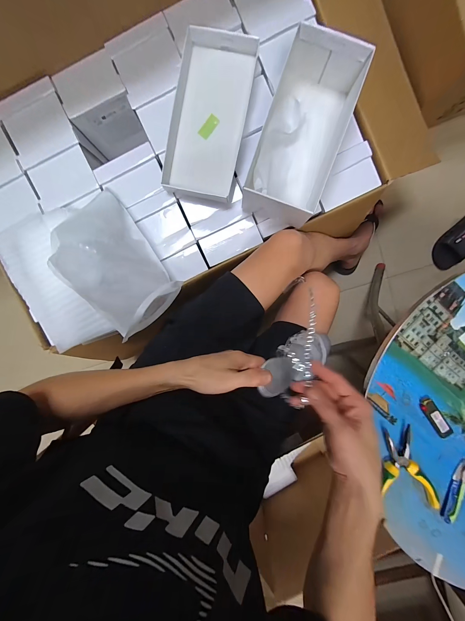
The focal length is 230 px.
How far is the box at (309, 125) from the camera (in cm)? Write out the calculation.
Edges: (338, 31), (271, 218)
Real span ≈ 39.2 cm
Span in pixels = √((338 - 271)² + (218 - 31)²) = 199 px
Distance = focal length · real span / span in pixels = 230 · 39.2 / 199 = 45.3 cm
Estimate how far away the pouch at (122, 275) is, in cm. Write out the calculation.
Edges: (71, 214), (151, 323)
Real span ≈ 27.3 cm
Span in pixels = √((151 - 71)² + (323 - 214)²) = 135 px
Distance = focal length · real span / span in pixels = 230 · 27.3 / 135 = 46.5 cm
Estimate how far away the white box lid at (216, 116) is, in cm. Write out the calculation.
Edges: (224, 30), (193, 200)
Real span ≈ 36.0 cm
Span in pixels = √((224 - 193)² + (200 - 30)²) = 173 px
Distance = focal length · real span / span in pixels = 230 · 36.0 / 173 = 47.9 cm
